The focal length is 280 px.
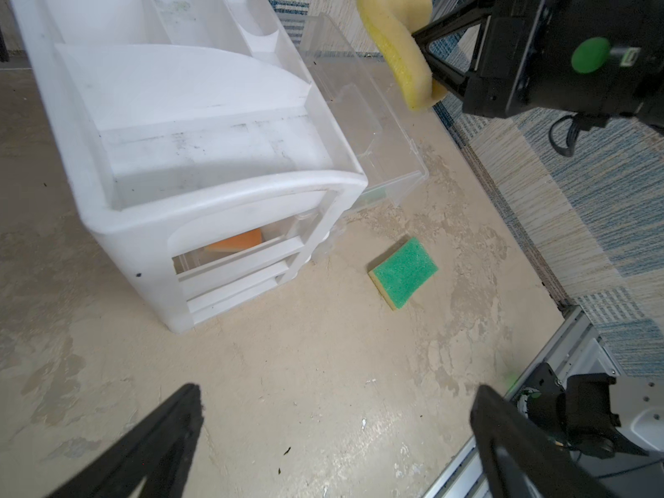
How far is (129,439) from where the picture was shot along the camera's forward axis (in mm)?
72

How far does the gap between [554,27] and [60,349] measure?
47.9 centimetres

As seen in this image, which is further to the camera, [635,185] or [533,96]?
[635,185]

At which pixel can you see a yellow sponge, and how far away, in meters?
(399, 47), 0.207 meters

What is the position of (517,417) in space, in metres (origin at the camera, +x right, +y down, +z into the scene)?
(0.051, 0.043, 0.076)

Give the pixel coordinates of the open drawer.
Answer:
(389, 146)

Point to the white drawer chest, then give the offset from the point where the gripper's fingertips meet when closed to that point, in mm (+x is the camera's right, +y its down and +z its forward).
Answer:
[196, 142], offset (-97, -118, 99)

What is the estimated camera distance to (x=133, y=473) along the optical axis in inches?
2.64

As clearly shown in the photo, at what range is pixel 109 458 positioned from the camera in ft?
0.219

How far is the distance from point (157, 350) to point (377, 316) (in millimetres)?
288

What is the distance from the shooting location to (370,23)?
8.31 inches

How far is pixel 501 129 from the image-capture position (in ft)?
2.133

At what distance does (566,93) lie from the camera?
158 millimetres

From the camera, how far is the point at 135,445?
0.229ft

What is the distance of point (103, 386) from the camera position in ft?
0.977

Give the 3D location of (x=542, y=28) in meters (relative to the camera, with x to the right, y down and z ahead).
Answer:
(0.120, -0.118, 0.152)

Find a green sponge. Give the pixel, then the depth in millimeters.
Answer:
(405, 272), 461 millimeters

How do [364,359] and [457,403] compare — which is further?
[457,403]

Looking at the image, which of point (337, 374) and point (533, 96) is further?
point (337, 374)

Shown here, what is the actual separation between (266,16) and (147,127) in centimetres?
15.8

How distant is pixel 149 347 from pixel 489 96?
39.4 cm
